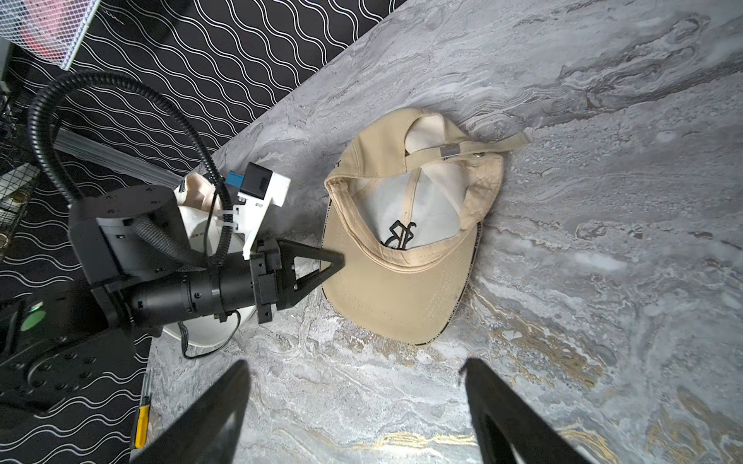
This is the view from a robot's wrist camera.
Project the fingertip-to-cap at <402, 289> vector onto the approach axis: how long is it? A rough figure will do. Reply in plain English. It's 188 millimeters.
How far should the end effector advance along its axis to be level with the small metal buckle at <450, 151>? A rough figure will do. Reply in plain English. 237 millimeters in the pointing direction.
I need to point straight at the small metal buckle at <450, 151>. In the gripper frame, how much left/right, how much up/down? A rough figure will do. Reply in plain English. The gripper should go 99 millimeters to the right and 28 millimeters up.
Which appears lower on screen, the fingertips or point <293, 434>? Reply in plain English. Point <293, 434> is lower in the image.
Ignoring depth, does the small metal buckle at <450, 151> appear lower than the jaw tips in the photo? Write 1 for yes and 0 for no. 0.
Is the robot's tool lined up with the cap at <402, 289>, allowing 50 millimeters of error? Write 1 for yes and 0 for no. 0
